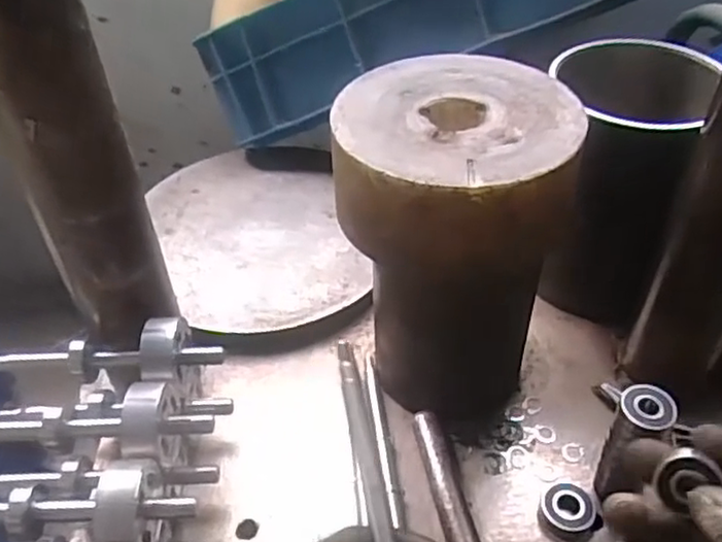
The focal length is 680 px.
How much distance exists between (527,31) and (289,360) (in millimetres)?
367

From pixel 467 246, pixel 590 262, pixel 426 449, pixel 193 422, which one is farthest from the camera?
pixel 590 262

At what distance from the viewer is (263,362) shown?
1.799 ft

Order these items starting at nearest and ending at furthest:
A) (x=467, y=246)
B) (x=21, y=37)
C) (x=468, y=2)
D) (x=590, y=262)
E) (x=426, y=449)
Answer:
(x=21, y=37) < (x=467, y=246) < (x=426, y=449) < (x=590, y=262) < (x=468, y=2)

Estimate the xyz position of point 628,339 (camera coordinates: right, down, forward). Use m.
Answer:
(0.208, 0.053, 0.526)

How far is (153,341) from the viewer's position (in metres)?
0.427

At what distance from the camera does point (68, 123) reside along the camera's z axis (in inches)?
13.69

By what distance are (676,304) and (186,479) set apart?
347mm

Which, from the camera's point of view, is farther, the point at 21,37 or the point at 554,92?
the point at 554,92

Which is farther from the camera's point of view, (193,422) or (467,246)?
(193,422)

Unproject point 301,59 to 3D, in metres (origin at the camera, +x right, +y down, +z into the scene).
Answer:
(-0.058, -0.205, 0.655)

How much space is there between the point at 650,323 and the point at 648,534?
205mm

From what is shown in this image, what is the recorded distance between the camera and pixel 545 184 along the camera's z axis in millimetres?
357

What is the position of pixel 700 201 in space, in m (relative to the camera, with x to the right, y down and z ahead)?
(0.207, -0.042, 0.412)

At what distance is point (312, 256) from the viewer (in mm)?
598

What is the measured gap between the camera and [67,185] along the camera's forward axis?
0.369 metres

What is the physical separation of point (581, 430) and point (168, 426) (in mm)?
287

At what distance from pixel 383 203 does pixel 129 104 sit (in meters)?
0.743

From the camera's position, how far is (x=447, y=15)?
24.72 inches

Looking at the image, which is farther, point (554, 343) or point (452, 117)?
point (554, 343)

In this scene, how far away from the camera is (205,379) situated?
53.4cm

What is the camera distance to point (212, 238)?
622mm

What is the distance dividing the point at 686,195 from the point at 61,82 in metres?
0.366
